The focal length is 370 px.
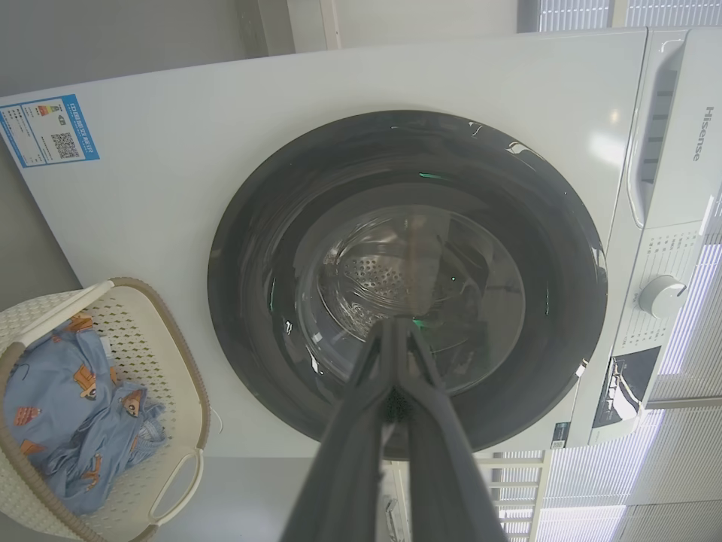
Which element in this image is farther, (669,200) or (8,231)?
(8,231)

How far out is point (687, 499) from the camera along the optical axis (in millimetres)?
1611

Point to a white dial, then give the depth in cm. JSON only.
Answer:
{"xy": [661, 295], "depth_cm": 39.8}

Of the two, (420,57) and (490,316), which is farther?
(490,316)

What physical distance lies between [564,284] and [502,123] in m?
0.190

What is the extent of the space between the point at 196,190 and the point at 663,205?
51.0 cm

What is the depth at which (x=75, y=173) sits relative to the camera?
0.438 m

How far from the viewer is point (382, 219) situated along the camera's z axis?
42.9 centimetres

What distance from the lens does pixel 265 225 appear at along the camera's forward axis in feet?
1.335

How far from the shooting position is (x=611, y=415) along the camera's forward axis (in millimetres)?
516

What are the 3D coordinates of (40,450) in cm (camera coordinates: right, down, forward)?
(-33.8, 19.0, 41.8)

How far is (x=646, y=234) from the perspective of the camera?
0.379 m

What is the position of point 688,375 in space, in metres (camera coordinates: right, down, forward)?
(1.257, 0.406, 1.285)

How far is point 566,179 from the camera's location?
0.359 metres

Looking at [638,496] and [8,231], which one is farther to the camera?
[638,496]

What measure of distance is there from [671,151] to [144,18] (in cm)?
83.0

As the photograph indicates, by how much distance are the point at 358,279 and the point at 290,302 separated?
91 mm

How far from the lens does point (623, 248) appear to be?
38.8 cm
